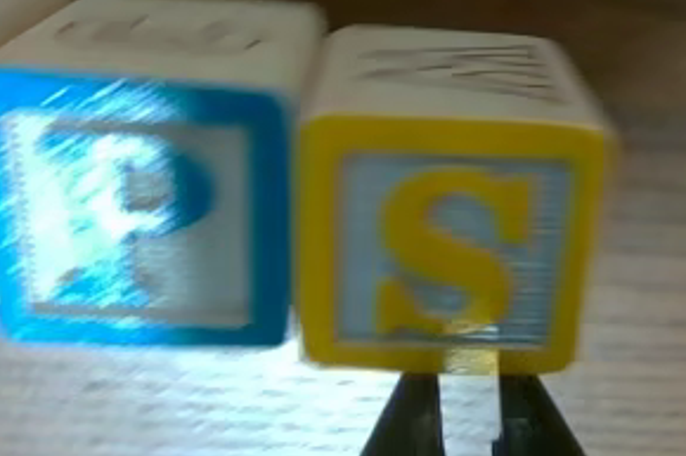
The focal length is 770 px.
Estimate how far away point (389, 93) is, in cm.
7.6
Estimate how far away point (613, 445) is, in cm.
12.8
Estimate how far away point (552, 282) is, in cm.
7.8
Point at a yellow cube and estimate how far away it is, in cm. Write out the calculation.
Position in the image: (455, 135)
Opposite edges: (300, 192), (600, 212)
Apparent size = √((600 - 300)² + (212 - 192)²) = 301 px
Physical size ≈ 2.9 cm
Depth = focal length × physical size / apparent size = 770 × 2.9 / 301 = 7.4 cm
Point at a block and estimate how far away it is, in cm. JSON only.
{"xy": [128, 107], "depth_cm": 6.9}
